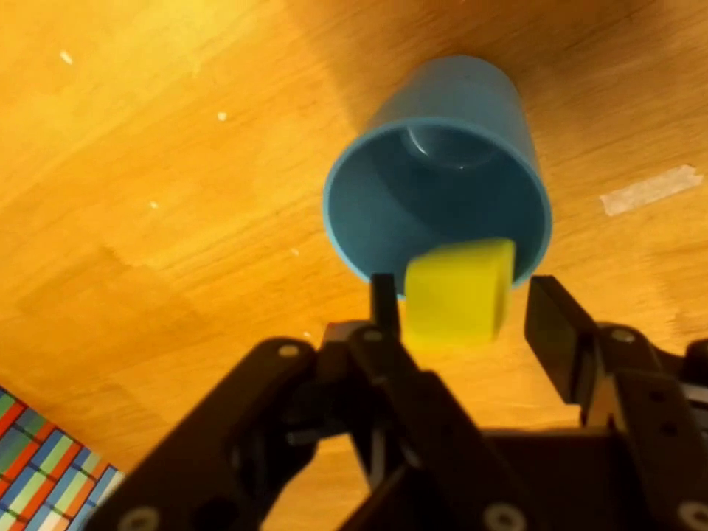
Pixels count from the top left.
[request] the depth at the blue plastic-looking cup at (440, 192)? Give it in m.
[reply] 0.225 meters.
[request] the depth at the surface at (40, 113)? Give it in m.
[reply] 0.297 meters.
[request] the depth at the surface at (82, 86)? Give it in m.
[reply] 0.279 meters.
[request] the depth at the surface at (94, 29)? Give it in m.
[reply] 0.257 meters.
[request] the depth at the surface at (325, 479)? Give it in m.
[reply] 0.490 meters.
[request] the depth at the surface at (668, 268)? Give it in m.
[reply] 0.260 meters.
